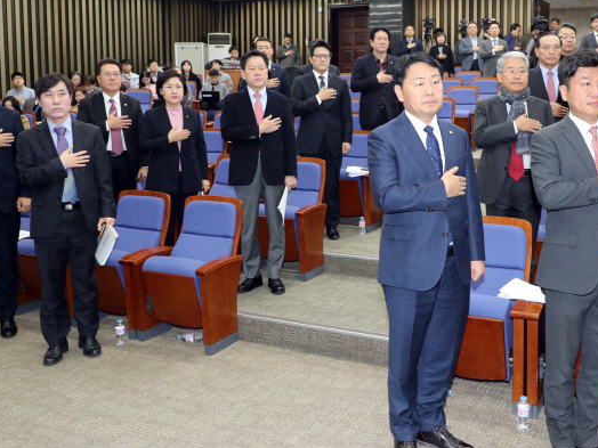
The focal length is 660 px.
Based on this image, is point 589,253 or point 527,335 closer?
point 589,253

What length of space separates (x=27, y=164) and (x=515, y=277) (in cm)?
239

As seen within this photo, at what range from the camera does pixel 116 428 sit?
2.66 meters

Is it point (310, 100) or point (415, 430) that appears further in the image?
point (310, 100)

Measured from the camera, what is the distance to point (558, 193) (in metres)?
2.02

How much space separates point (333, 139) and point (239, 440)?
2.59 metres

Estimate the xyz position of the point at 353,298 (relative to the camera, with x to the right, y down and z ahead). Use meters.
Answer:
(0.32, 0.44, 3.87)

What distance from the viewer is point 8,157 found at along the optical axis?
364 centimetres

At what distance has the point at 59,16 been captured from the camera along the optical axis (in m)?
11.8

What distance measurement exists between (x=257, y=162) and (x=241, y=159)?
3.8 inches

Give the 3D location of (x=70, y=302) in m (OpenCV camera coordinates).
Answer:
(-1.34, 0.46, 3.90)

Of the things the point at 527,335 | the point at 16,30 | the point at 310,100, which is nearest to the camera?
the point at 527,335

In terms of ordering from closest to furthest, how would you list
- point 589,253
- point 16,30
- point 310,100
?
point 589,253, point 310,100, point 16,30

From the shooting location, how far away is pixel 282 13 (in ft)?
48.8

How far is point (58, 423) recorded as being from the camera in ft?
8.90

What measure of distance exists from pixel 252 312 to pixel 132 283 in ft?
2.17

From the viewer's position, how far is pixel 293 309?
3.69m

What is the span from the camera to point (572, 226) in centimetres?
206

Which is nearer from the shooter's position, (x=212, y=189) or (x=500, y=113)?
(x=500, y=113)

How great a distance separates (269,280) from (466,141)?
2.07m

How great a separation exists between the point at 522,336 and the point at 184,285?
166 centimetres

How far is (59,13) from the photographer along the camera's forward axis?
1179 centimetres

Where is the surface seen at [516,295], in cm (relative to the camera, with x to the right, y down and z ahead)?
(81, 27, 242)
